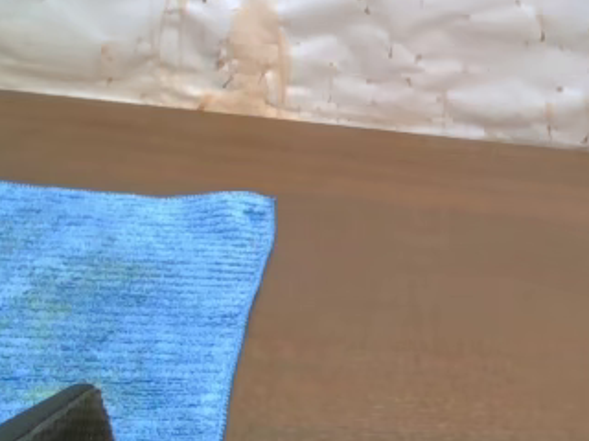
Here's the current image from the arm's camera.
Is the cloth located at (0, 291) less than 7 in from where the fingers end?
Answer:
No.
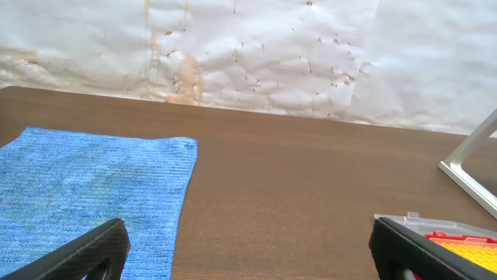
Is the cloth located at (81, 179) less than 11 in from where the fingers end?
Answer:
No.
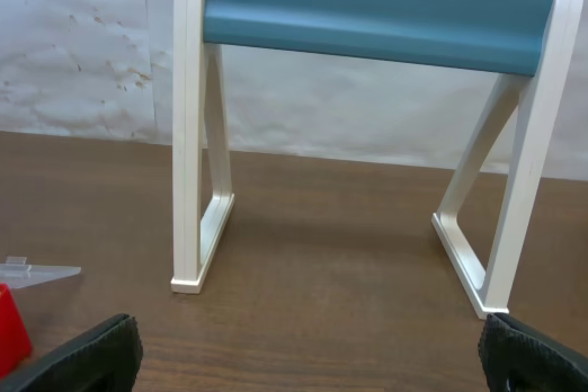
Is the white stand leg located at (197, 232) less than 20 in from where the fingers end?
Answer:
Yes.
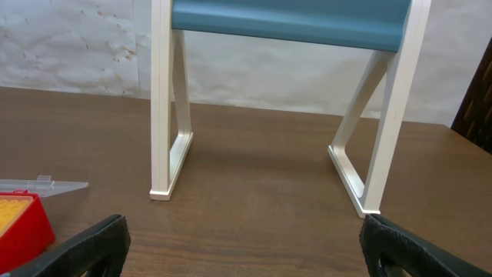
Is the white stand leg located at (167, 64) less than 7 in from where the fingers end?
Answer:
No.
